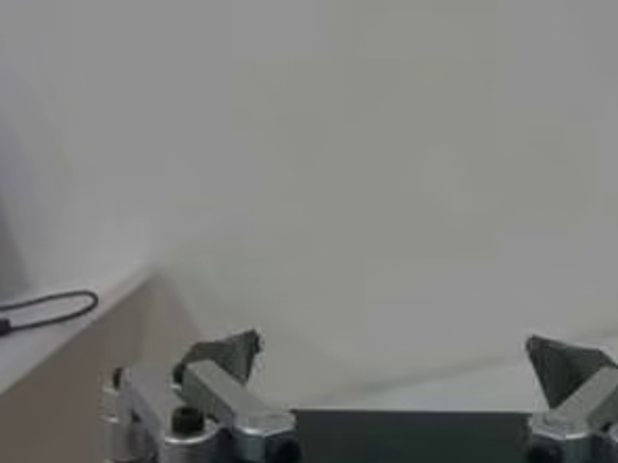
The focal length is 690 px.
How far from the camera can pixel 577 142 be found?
0.65m

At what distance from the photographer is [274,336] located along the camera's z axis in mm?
759

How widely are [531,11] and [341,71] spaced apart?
7.64 inches

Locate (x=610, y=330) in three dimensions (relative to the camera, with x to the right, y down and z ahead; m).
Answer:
(0.308, 0.101, 0.684)

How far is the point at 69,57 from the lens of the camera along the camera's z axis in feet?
2.40

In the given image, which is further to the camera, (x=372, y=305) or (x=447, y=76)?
(x=372, y=305)

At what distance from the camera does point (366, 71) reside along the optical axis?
0.67 meters

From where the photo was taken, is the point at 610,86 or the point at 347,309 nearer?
the point at 610,86

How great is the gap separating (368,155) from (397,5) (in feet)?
0.50

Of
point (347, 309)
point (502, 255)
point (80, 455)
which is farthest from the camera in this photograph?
point (80, 455)

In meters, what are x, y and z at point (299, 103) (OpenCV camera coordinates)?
(-0.008, -0.131, 0.695)

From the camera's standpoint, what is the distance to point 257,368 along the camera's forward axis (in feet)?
2.53

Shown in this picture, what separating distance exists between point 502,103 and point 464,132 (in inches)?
1.83

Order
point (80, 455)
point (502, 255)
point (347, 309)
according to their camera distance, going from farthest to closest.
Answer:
point (80, 455)
point (347, 309)
point (502, 255)

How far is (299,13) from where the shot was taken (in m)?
0.67

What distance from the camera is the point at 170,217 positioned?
752 millimetres

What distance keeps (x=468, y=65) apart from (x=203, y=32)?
270 millimetres

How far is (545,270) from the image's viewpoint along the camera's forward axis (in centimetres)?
68.4

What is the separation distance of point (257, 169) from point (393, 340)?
23.0 centimetres

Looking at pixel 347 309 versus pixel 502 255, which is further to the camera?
pixel 347 309

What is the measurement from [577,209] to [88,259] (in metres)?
0.52

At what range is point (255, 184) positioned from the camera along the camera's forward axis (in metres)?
0.72

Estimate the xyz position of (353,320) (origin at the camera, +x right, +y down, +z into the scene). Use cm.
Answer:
(4.9, 9.3, 73.7)
